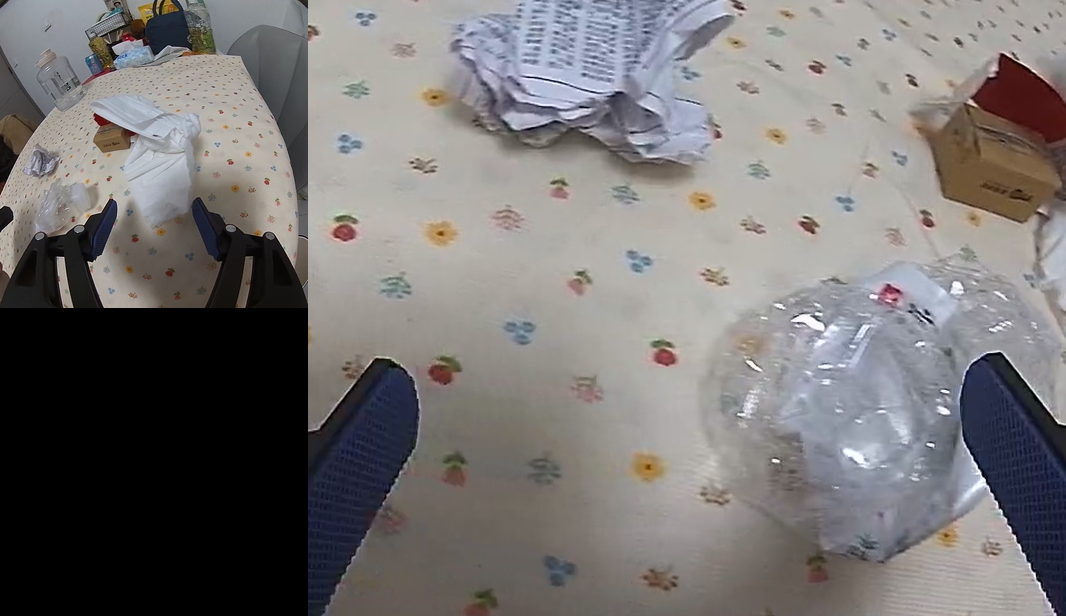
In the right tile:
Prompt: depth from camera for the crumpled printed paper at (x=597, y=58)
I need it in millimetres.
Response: 174 mm

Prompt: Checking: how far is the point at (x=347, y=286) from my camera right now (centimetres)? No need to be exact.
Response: 15 cm

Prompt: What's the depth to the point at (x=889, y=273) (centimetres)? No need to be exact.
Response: 18 cm

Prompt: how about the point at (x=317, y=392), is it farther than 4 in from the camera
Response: Yes

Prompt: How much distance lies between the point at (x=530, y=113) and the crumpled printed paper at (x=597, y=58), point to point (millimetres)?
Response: 23 mm

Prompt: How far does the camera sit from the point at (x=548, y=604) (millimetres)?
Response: 136 mm

